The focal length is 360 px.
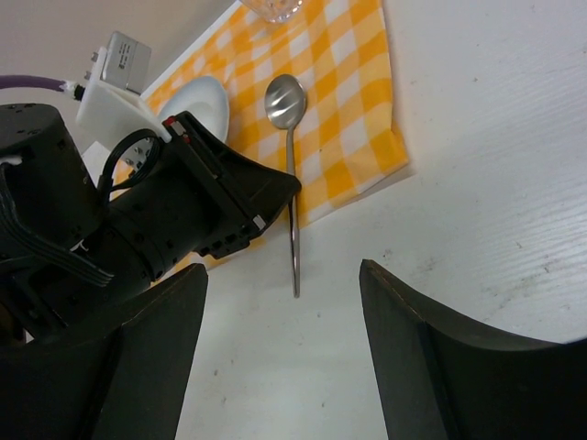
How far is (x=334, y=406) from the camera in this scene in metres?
0.250

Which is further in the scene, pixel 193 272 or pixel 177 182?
pixel 177 182

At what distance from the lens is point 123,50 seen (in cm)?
22.4

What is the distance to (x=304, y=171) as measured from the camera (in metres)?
0.316

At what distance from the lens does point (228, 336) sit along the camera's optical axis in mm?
336

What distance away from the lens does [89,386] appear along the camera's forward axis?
0.065 metres

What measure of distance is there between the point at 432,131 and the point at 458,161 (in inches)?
1.25

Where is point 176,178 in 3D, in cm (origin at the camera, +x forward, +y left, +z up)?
(23.2, 7.6, 2.9)

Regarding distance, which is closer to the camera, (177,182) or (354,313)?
(177,182)

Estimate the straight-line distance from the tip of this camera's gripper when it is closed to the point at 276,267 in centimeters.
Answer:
17.2

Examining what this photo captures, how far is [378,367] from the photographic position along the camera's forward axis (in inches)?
4.67

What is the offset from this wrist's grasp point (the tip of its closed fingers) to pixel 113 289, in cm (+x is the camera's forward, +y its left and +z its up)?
(4.3, 9.2, -1.6)

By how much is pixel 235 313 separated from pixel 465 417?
0.295 m

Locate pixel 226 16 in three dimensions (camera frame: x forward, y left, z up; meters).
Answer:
(0.510, 0.098, 0.292)

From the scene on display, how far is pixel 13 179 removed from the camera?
143 mm

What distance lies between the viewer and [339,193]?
284 millimetres

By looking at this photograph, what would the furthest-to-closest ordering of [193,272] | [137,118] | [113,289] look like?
[137,118]
[113,289]
[193,272]

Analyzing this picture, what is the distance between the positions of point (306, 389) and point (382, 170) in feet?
0.555

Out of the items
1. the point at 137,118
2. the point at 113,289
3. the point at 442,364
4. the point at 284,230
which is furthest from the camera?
the point at 284,230

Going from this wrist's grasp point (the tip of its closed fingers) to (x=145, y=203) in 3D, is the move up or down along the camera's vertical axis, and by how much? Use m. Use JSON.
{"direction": "up", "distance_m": 0.030}

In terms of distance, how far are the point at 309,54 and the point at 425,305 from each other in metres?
0.320

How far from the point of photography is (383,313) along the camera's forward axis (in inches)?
4.28

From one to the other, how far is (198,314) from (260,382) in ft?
0.617

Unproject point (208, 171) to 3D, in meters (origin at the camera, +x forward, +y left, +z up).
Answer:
(0.232, 0.055, 0.033)

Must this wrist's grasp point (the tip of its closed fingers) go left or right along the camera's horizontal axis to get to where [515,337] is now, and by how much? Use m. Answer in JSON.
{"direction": "right", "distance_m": 0.048}

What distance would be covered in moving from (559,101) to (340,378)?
22.1 cm

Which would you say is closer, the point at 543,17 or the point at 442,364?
the point at 442,364
